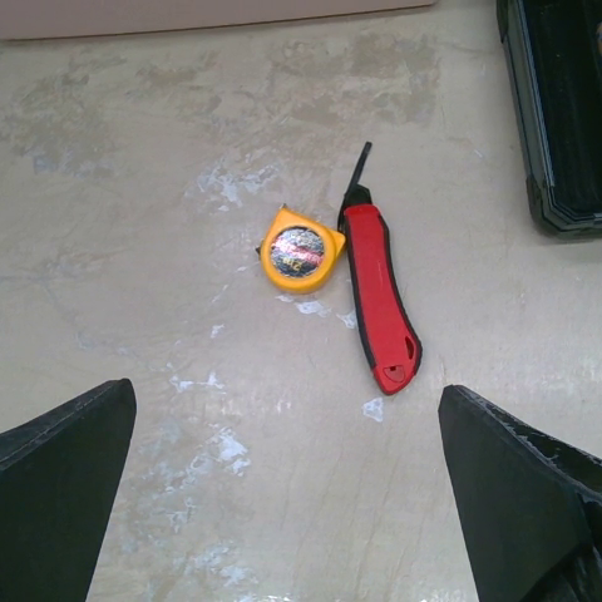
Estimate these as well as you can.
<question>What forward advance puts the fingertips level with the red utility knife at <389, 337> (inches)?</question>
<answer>Still 6.2 in.</answer>
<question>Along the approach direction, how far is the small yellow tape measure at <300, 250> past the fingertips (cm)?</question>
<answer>That'd be 21.8 cm.</answer>
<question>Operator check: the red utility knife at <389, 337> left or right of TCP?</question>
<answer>Should be right.</answer>
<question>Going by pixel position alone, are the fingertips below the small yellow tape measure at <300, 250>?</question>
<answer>Yes.</answer>
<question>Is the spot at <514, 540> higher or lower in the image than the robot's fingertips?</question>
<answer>The spot at <514, 540> is lower in the image.</answer>
